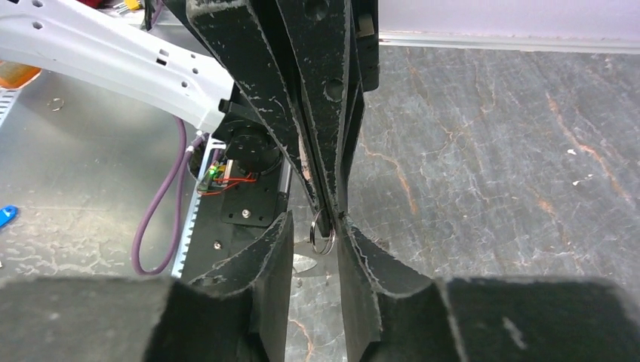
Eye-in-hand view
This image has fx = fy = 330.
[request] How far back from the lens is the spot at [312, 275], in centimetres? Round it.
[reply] 39 centimetres.
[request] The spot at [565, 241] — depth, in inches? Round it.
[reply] 16 inches.
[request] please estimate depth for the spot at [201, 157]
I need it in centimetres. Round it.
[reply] 47 centimetres.
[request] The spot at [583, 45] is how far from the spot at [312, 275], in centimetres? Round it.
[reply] 56 centimetres.
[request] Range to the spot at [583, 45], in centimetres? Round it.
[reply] 52 centimetres.
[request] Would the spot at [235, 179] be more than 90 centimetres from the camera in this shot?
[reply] No.
